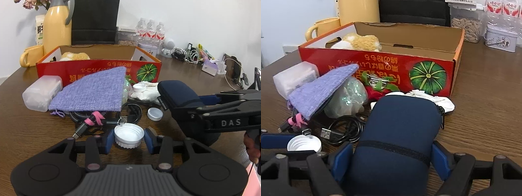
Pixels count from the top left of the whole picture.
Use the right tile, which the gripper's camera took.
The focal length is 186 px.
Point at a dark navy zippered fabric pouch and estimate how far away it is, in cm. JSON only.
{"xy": [398, 133], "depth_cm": 13.7}
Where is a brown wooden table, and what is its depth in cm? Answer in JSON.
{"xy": [515, 111], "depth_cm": 26.3}
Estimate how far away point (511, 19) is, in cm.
50.2
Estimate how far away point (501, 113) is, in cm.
26.3
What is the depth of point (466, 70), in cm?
38.6
